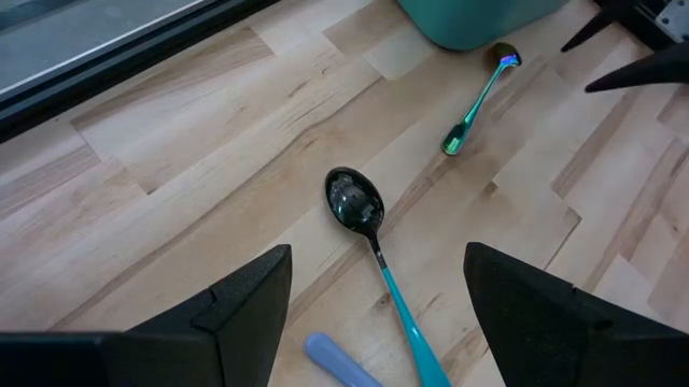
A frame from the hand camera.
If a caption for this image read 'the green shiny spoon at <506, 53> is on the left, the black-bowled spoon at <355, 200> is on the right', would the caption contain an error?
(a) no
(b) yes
b
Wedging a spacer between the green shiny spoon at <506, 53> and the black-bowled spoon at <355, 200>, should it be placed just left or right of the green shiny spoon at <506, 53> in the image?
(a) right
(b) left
b
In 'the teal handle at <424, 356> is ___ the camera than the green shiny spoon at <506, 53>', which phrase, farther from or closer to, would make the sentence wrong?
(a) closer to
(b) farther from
b
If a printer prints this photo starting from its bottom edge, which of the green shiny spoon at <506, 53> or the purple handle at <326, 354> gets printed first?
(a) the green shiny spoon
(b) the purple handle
b
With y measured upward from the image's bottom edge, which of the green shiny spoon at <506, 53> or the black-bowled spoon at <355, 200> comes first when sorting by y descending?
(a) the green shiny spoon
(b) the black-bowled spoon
a
